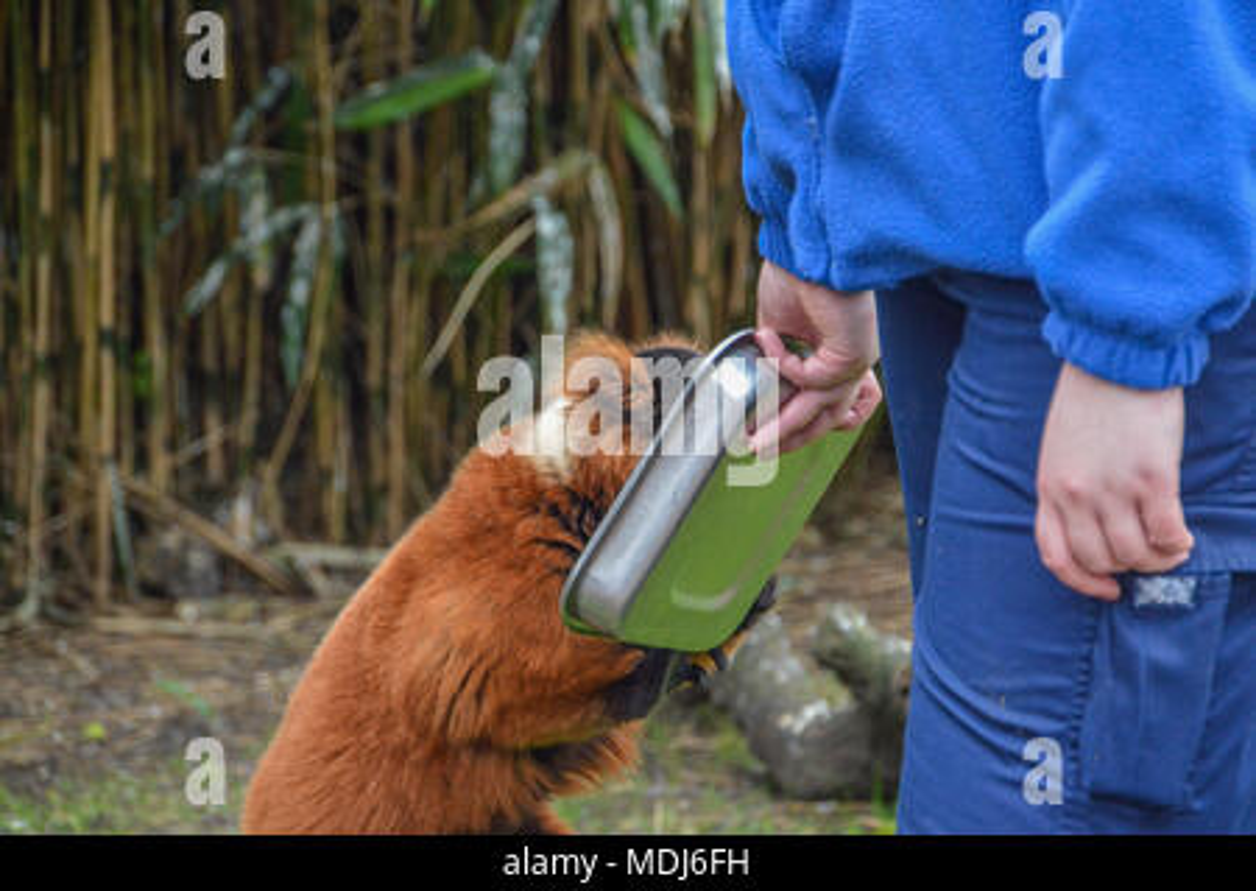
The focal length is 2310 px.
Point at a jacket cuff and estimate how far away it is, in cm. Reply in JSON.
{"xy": [1126, 356], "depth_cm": 110.6}
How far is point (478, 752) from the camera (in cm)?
163.0
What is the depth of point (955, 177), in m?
1.19
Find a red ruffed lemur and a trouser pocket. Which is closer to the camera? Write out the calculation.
Red ruffed lemur: at (478, 649), depth ≈ 155.5 cm
Trouser pocket: at (1154, 688), depth ≈ 114.1 cm
Comparison: 114.1 < 155.5
Answer: trouser pocket
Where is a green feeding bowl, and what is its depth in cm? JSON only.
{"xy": [701, 515], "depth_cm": 134.3}
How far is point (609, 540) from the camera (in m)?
1.32
